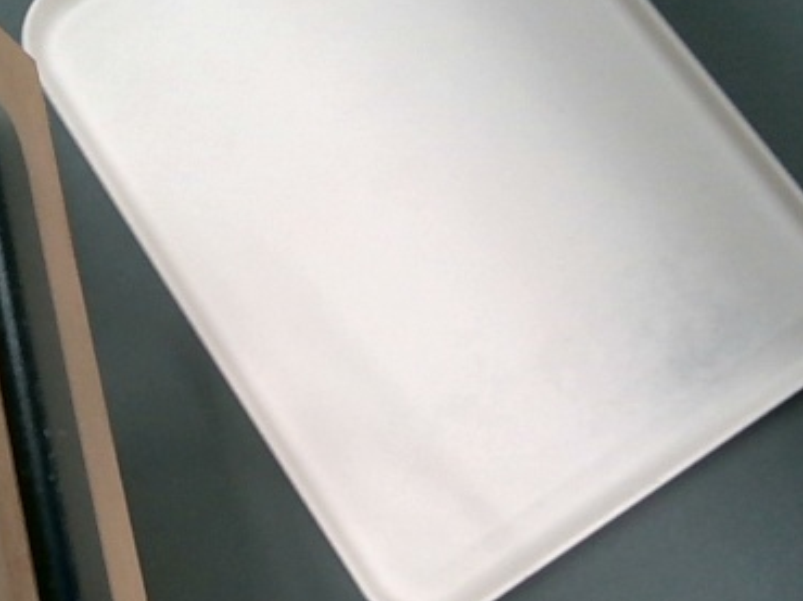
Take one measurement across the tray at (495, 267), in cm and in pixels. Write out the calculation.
Actual span ~ 27.5 cm
Edge pixels: (203, 339), (662, 22)
Apparent span = sqrt((662 - 203)**2 + (339 - 22)**2) = 558 px
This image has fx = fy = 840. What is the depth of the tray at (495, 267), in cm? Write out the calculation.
Depth = focal length * actual span / apparent span = 840 * 27.5 / 558 = 41.4 cm
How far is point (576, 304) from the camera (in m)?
0.40
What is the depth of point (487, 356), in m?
0.40
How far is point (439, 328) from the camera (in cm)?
40.5
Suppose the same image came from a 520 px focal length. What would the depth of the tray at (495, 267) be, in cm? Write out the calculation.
Depth = focal length * actual span / apparent span = 520 * 27.5 / 558 = 25.6 cm
